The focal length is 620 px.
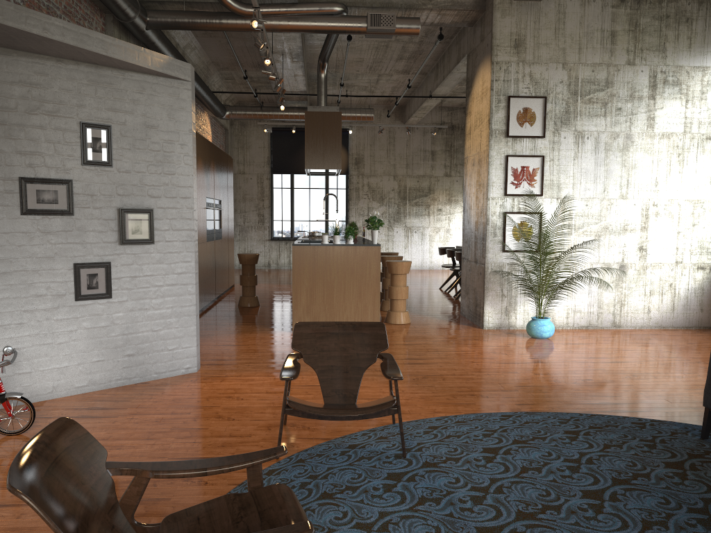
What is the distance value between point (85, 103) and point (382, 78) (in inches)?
459

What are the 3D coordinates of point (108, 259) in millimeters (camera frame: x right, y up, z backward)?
(-2281, 244, -5688)

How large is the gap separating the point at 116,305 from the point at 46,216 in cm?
101

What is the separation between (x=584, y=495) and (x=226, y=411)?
2869mm

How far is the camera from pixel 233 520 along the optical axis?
2.58 meters

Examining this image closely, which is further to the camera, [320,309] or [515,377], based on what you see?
[320,309]

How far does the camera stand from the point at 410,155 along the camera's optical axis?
19850 millimetres

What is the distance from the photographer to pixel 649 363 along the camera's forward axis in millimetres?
7008

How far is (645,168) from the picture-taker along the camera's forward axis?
9010 mm

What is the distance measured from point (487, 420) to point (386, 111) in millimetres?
16147

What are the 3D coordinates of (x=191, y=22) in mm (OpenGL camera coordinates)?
(-2279, 3663, -8542)

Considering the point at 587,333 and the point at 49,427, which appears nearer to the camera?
the point at 49,427

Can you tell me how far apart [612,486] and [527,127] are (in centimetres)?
625

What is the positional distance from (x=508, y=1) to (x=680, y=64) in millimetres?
2676

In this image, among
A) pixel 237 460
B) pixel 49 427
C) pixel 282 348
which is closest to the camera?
pixel 49 427

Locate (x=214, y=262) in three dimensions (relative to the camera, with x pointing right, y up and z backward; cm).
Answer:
(-270, 46, -1183)

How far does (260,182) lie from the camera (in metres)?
19.7

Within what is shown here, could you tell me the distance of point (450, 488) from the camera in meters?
3.68

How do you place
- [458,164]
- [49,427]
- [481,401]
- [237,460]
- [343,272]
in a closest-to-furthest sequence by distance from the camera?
[49,427], [237,460], [481,401], [343,272], [458,164]

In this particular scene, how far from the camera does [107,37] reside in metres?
5.18

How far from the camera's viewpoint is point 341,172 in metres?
19.7

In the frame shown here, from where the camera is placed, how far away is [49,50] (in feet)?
16.5

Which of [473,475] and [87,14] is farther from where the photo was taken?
[87,14]
